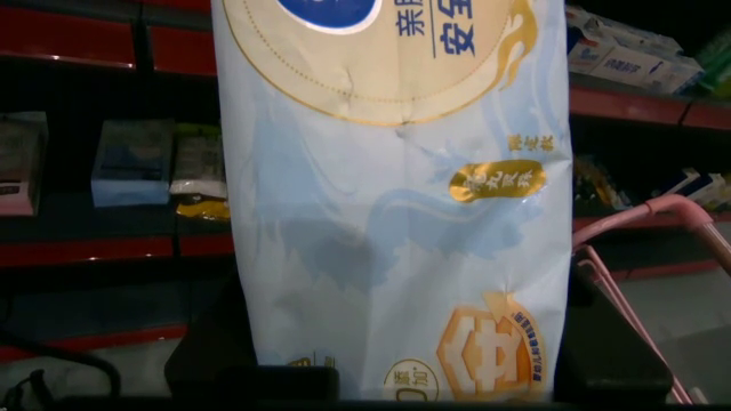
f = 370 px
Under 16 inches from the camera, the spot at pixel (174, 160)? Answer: no
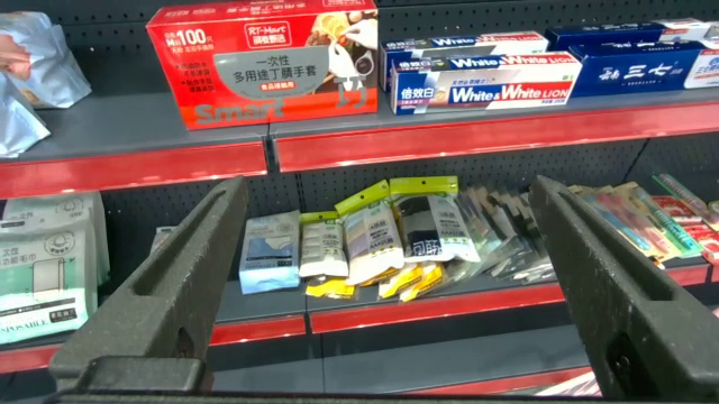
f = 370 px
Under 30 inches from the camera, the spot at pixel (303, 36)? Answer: yes
